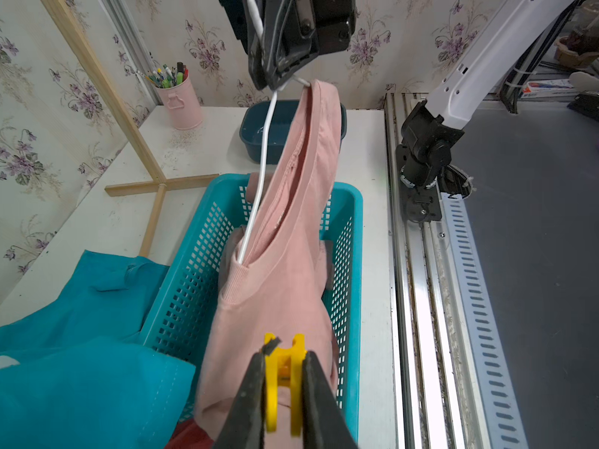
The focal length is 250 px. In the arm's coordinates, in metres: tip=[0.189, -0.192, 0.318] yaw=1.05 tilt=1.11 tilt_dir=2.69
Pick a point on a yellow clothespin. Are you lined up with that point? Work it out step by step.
Yellow clothespin: pixel (270, 388)
Where the gripper would land if lowered straight down: (288, 366)
Gap right in the image ≈ -0.005 m
Gap up in the image ≈ -0.007 m
Image right, in the arm's axes = (cos(yaw), sin(yaw)) = (cos(1.05), sin(1.05)) = (0.498, 0.867)
Image up, in the arm's axes = (-sin(yaw), cos(yaw)) = (-0.867, 0.498)
Move = gap right × image right + gap up × image up = -0.005 × (0.498, 0.867) + (-0.007) × (-0.867, 0.498) = (0.004, -0.008) m
New position = tip + move = (0.189, -0.192) + (0.004, -0.008) = (0.193, -0.200) m
Distance to move = √(0.004² + (-0.008)²) = 0.009 m
Lined up (within 0.02 m)? 0.009 < 0.02, so yes
